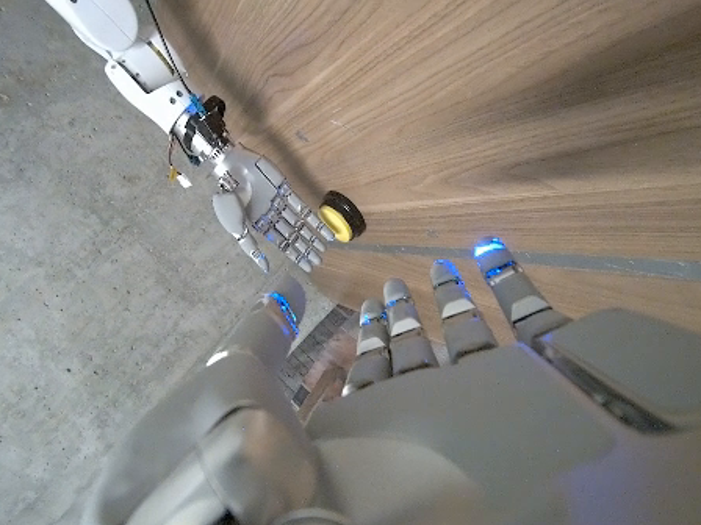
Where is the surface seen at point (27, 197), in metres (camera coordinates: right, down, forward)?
(-0.680, -0.125, 0.681)

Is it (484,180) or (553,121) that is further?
(484,180)

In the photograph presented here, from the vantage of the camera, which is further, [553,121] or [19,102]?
[19,102]

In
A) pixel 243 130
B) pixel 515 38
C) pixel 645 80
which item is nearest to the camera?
pixel 645 80

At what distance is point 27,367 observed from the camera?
2.297 ft

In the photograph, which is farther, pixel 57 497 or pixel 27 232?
pixel 57 497

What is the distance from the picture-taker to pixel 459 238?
1.447ft

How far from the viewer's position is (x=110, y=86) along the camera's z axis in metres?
0.75

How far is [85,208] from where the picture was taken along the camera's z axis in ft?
2.43

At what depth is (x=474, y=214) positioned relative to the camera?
0.39 m

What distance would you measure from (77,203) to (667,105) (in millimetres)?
943

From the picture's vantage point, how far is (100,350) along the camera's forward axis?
0.78m

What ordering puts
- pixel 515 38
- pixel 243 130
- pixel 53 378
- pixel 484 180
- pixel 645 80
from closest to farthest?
pixel 645 80, pixel 515 38, pixel 484 180, pixel 243 130, pixel 53 378

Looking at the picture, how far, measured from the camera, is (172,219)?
0.85 meters

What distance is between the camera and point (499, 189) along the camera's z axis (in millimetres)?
347

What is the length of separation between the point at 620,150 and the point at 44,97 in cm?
95.9

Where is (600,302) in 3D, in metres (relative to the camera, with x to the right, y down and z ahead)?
(0.244, 0.038, 0.363)

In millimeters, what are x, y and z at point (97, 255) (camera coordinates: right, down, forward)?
(-589, -14, 760)

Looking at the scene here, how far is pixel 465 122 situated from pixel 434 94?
0.04 metres

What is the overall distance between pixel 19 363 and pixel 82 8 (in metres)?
0.73

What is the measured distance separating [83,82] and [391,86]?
754 millimetres

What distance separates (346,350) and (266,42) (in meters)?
0.67

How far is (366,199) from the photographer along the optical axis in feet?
1.70
